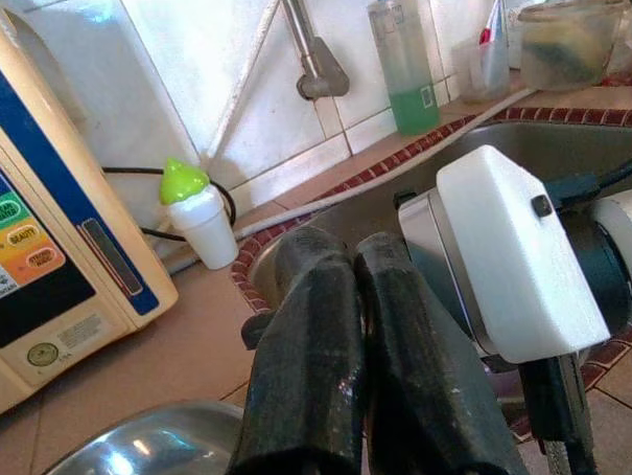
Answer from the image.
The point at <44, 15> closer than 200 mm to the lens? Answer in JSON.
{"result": false}
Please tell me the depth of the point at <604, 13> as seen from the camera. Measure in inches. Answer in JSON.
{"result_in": 17.9}
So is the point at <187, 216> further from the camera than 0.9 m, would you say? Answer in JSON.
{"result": false}
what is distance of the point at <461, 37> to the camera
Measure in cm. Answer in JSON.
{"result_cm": 60.1}
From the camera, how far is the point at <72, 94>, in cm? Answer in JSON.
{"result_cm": 41.2}
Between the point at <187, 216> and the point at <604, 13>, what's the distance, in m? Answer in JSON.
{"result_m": 0.495}
